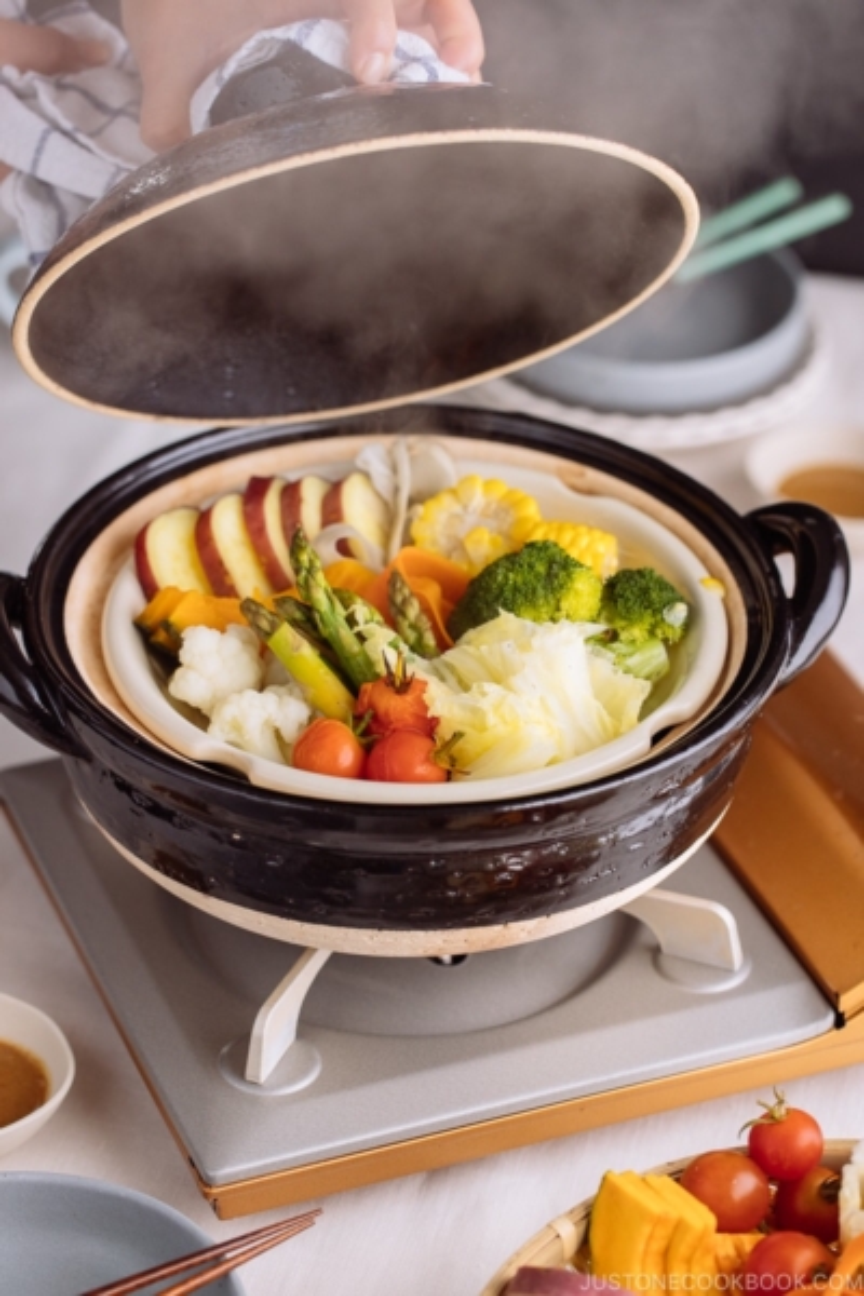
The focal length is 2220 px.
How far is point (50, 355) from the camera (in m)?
0.80
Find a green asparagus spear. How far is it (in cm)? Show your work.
Location: (329, 612)
Edge pixels: (294, 532), (366, 683)
Apparent size = √((366 - 294)² + (683 - 532)²) = 167 px
True size ≈ 6.0 cm
Distance = focal length · true size / apparent size = 2220 · 6.0 / 167 = 79.8 cm
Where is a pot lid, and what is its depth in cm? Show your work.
Location: (351, 260)
Edge pixels: (14, 331), (687, 195)
Apparent size = √((687 - 14)² + (331 - 195)²) = 687 px
True size ≈ 26.5 cm
Distance = focal length · true size / apparent size = 2220 · 26.5 / 687 = 85.6 cm
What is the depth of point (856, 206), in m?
1.39
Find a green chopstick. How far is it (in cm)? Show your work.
Location: (765, 238)
Edge pixels: (675, 277), (849, 201)
Apparent size = √((849 - 675)² + (277 - 201)²) = 190 px
True size ≈ 10.1 cm
Distance = focal length · true size / apparent size = 2220 · 10.1 / 190 = 118.0 cm
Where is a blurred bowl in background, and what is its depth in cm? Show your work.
Location: (690, 346)
Edge pixels: (515, 381), (804, 307)
Apparent size = √((804 - 515)² + (381 - 307)²) = 298 px
True size ≈ 15.9 cm
Distance = focal length · true size / apparent size = 2220 · 15.9 / 298 = 118.4 cm
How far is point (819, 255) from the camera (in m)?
1.41
